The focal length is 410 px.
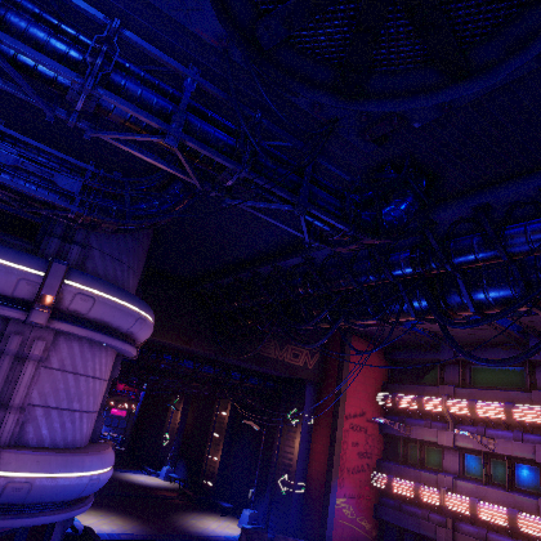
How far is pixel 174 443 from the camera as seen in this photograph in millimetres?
37921

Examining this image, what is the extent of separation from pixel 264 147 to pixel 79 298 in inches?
280

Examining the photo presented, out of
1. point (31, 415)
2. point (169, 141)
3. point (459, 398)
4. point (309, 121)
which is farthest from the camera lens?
point (459, 398)

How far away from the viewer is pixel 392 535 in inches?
997

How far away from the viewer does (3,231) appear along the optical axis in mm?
11515

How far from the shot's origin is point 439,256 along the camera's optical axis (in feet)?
38.4

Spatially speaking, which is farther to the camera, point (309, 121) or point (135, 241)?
point (135, 241)

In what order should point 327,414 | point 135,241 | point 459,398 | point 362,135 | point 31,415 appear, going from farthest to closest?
point 327,414 > point 459,398 > point 135,241 > point 31,415 > point 362,135

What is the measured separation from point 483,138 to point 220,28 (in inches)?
235

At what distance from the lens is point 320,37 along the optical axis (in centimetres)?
627

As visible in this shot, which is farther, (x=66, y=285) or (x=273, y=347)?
(x=273, y=347)

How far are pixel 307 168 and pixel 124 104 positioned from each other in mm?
3295

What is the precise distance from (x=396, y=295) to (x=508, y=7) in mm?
9182

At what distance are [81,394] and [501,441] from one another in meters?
20.2

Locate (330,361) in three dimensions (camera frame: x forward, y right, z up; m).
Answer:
(27.53, 3.89, -5.87)

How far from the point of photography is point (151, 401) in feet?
159

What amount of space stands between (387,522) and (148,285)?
1990 centimetres

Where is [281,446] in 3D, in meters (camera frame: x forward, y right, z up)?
(27.54, 0.67, -11.36)

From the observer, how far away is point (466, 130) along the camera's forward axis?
334 inches

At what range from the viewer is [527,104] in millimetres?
7612

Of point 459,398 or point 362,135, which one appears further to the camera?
point 459,398

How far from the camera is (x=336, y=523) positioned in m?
24.0

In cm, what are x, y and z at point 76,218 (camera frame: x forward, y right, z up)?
(975, -467, 128)
